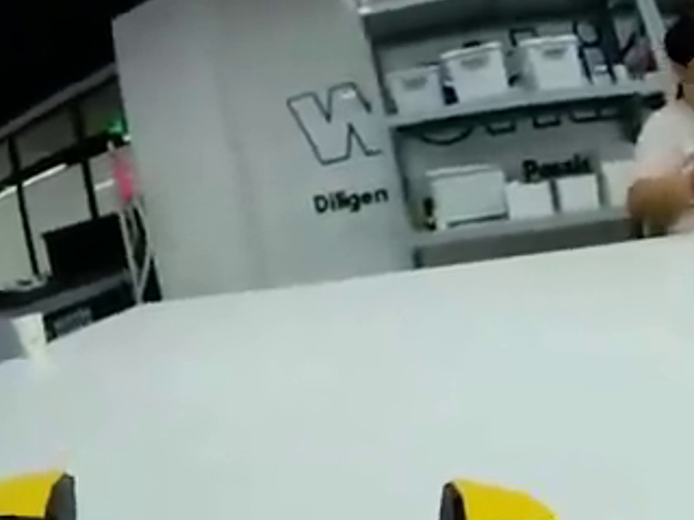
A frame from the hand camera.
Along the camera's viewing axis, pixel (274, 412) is 0.44 meters out.
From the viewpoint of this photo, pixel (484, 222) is 2.21 meters away.
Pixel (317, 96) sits 2.73 meters from the camera.
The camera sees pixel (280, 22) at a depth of 2.69 meters.
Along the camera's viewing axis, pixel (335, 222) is 2.83 meters out.
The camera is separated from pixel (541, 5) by 2.14 meters.
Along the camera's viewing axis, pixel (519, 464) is 0.29 meters out.
